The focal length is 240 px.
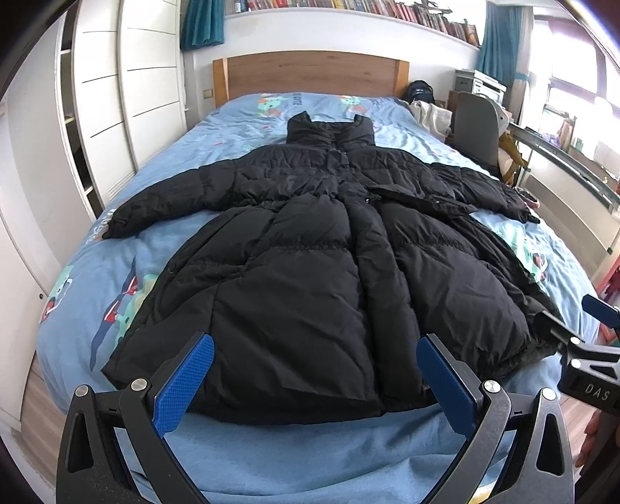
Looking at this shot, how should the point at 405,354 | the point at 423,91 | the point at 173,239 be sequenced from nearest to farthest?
the point at 405,354, the point at 173,239, the point at 423,91

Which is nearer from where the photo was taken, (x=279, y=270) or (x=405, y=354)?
(x=405, y=354)

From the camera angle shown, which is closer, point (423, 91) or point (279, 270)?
point (279, 270)

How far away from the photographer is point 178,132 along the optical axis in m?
1.376

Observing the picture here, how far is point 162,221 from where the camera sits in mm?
406

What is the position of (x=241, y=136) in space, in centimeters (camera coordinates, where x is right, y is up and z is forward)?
(-29.4, 51.7, 83.4)

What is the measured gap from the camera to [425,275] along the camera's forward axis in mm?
244

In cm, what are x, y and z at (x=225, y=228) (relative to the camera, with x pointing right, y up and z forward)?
(-12.5, 5.1, 31.5)

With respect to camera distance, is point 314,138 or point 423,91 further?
point 423,91

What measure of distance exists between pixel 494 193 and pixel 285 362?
1.962ft

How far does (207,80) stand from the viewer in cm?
138.9

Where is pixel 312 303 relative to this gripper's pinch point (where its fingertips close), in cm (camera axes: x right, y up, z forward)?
(-0.2, -0.2, 8.9)

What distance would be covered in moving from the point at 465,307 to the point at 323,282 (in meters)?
0.154

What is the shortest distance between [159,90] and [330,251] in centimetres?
167.2

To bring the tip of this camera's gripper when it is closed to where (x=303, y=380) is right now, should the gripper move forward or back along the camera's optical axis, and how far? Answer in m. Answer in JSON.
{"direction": "forward", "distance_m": 0.043}

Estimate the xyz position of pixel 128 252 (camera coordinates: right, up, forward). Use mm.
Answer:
(-344, 21, 341)

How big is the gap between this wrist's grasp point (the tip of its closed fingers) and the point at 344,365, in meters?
0.077

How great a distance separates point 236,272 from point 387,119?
1411 mm

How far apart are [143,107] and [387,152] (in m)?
1.385

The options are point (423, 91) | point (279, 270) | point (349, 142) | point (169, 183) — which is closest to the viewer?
point (279, 270)

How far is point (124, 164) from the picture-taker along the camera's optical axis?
0.886 metres

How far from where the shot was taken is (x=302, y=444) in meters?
0.188

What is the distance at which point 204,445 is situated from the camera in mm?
169

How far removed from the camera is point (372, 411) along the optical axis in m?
0.184

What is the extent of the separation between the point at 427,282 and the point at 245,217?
0.257m

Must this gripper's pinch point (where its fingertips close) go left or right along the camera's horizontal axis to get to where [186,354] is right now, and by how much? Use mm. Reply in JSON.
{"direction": "left", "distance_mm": 54}

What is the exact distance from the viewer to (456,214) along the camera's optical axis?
334mm
